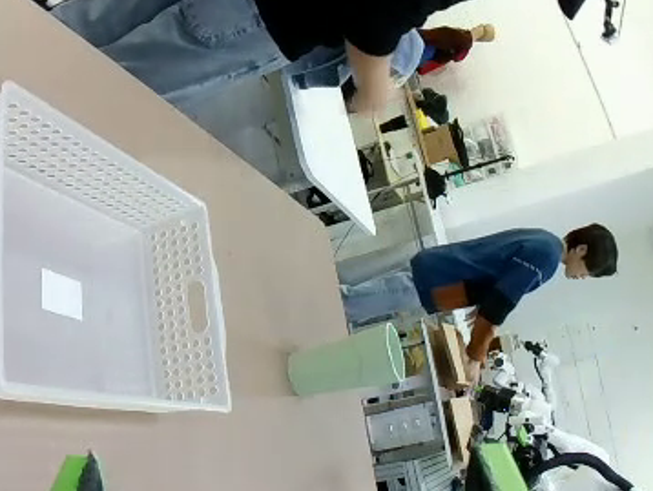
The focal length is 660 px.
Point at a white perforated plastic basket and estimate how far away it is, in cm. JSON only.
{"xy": [81, 294], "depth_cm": 55.8}
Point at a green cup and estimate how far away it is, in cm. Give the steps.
Pixel: (365, 358)
Edges: (291, 378), (402, 350)
Span in pixels = √((402 - 291)² + (378 - 350)²) = 114 px
True span ≈ 16.7 cm
Depth = focal length × true span / span in pixels = 660 × 16.7 / 114 = 96.7 cm
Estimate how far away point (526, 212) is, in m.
4.530
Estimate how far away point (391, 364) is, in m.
0.917
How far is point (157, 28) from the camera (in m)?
1.247
